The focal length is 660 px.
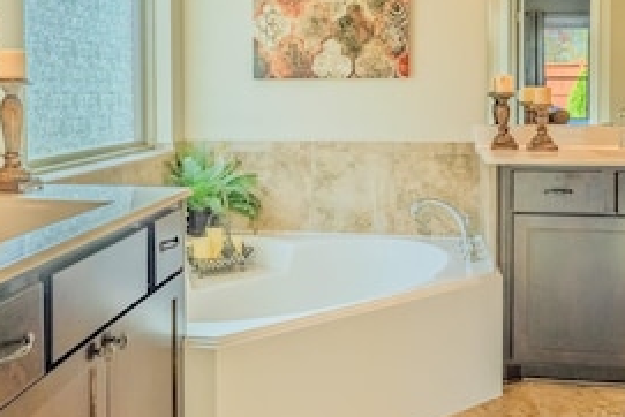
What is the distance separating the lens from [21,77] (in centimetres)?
182

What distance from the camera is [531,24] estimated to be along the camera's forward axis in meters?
2.94

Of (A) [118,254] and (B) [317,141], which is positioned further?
(B) [317,141]

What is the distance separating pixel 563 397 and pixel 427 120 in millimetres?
1305

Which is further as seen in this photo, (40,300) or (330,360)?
(330,360)

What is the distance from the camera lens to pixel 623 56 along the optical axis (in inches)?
114

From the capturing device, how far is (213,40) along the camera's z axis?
10.7 ft

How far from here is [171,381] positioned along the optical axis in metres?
1.78

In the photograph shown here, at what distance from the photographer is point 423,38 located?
3071mm

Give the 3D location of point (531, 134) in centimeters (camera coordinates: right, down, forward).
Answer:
(101, -35, 300)

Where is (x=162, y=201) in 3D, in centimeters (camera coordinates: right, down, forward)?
(-37, -3, 165)

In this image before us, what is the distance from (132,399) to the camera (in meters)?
1.55

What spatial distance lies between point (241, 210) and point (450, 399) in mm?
1327

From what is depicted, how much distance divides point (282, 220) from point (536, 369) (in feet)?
4.35

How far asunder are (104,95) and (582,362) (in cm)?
224

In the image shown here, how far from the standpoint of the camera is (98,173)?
2547 millimetres

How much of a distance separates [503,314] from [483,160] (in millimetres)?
625

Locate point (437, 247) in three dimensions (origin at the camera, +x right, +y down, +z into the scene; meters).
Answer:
(0.55, 0.15, 2.93)

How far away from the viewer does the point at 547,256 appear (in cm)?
255

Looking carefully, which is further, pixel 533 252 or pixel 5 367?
pixel 533 252

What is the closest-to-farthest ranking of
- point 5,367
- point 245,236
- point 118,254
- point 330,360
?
point 5,367 → point 118,254 → point 330,360 → point 245,236

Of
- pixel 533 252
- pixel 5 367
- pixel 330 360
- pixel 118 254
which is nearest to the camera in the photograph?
pixel 5 367

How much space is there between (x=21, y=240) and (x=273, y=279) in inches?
73.2
